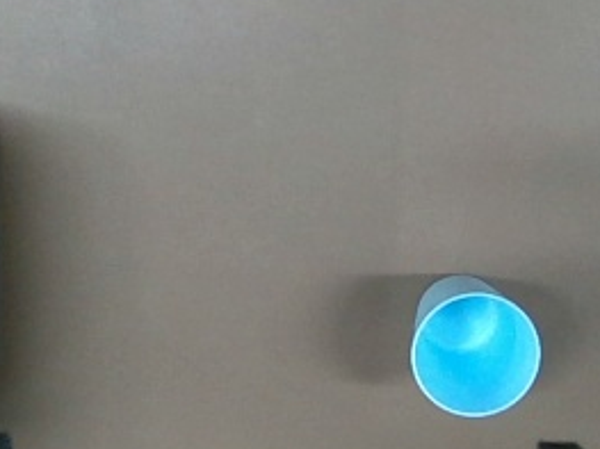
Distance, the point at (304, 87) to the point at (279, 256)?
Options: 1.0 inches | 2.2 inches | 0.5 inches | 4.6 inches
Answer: 4.6 inches
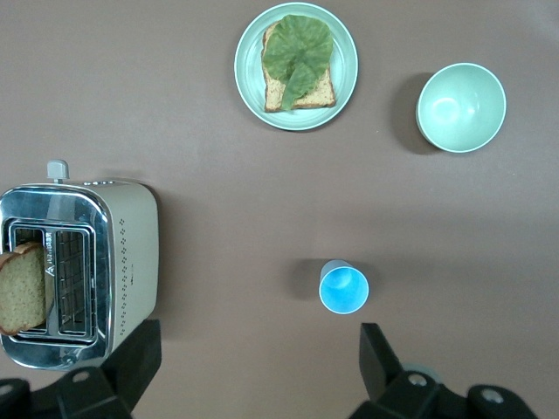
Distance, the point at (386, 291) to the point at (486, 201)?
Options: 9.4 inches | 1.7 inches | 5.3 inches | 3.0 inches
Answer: 9.4 inches
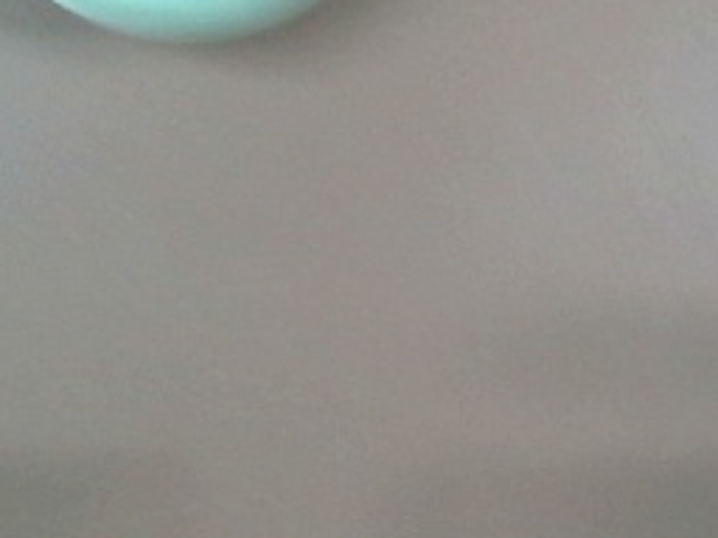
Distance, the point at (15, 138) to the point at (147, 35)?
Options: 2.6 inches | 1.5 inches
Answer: 2.6 inches
